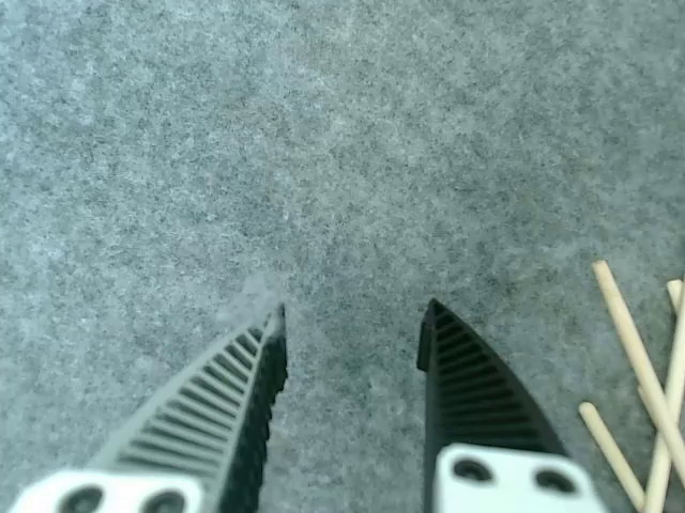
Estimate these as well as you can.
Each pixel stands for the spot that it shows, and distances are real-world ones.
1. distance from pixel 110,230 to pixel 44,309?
0.034 metres
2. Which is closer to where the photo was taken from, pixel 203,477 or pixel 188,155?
pixel 203,477
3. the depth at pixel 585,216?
0.177 metres
